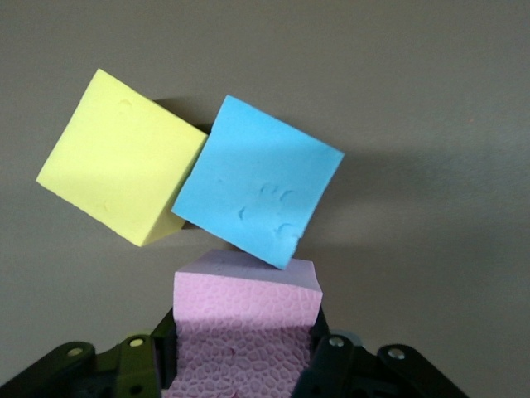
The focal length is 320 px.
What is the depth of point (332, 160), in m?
0.14
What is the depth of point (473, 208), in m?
0.20
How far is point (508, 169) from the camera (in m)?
0.20
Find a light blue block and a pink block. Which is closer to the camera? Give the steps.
Light blue block: pixel (252, 190), depth ≈ 14.8 cm
Pink block: pixel (245, 314), depth ≈ 12.4 cm
Comparison: 12.4 < 14.8
Answer: pink block
